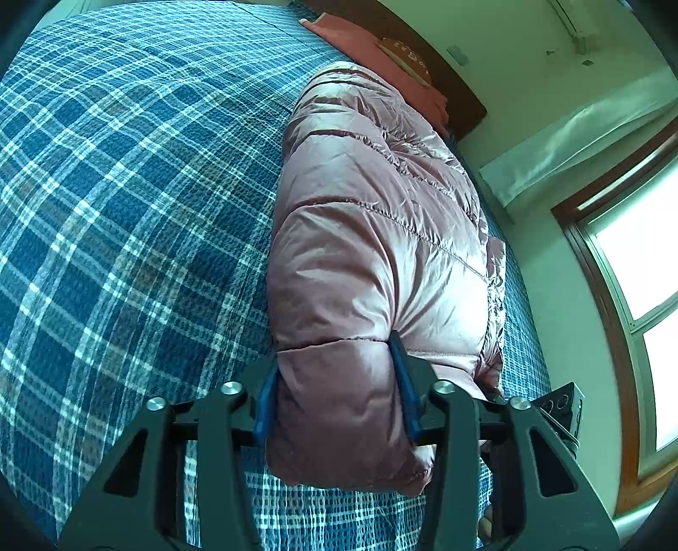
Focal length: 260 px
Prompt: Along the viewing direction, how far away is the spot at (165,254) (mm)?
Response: Approx. 117 millimeters.

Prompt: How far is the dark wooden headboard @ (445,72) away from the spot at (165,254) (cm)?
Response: Approx. 200.7 centimeters.

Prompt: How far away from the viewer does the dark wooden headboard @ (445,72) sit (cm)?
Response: Approx. 129.7 centimeters.

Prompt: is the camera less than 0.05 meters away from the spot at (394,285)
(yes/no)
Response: No.

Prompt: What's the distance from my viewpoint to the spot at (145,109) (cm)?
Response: Approx. 13.1 centimeters.

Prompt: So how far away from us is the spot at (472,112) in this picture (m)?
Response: Approx. 1.495 meters.

